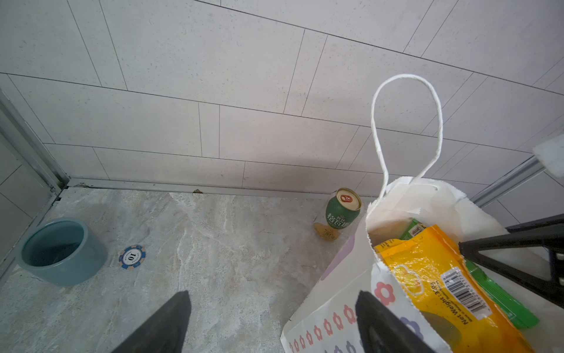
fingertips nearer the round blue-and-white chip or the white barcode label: the white barcode label
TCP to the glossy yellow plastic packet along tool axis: 109 mm
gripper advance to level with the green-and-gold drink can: 265 mm
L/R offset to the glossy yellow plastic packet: 203 mm to the right
